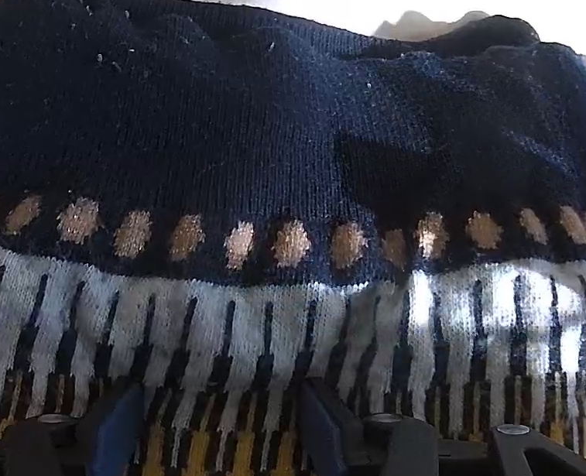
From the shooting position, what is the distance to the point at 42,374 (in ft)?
0.394

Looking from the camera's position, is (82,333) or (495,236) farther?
(495,236)

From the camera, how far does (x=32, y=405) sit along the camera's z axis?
0.117 meters

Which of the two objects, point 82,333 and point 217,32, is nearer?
point 82,333

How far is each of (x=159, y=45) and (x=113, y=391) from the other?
9.8 centimetres

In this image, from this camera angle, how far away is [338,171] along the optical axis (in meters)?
0.157

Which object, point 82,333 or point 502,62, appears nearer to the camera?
point 82,333

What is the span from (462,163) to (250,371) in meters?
0.086

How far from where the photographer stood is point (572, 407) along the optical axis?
0.465 feet

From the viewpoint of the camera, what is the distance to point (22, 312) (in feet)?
0.404

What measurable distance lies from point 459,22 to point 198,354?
6.24 inches

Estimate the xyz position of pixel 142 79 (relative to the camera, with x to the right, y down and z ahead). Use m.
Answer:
(-0.041, -0.044, 0.151)

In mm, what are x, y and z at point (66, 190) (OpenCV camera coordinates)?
(-57, -12, 137)

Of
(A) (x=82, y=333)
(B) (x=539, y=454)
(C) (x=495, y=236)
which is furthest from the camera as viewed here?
(C) (x=495, y=236)

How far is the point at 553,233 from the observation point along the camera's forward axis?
0.159 m

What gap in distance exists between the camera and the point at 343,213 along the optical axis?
0.150m

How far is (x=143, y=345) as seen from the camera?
126 millimetres

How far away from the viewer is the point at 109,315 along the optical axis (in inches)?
4.99

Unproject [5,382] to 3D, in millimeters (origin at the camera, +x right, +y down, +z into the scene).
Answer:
(-65, 33, 117)

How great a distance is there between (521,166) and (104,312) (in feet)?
0.412

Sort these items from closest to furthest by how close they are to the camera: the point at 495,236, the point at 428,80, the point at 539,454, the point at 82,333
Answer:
1. the point at 539,454
2. the point at 82,333
3. the point at 495,236
4. the point at 428,80

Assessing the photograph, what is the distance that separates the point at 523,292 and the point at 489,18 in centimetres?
11.3

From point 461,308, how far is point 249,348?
55 millimetres
